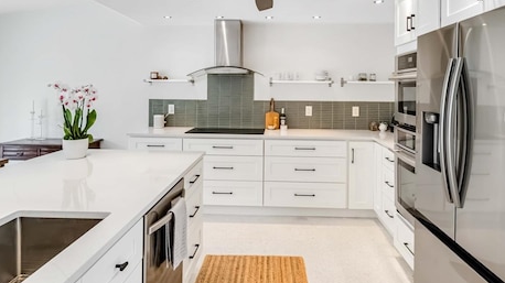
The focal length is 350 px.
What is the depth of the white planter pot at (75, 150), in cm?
233.0
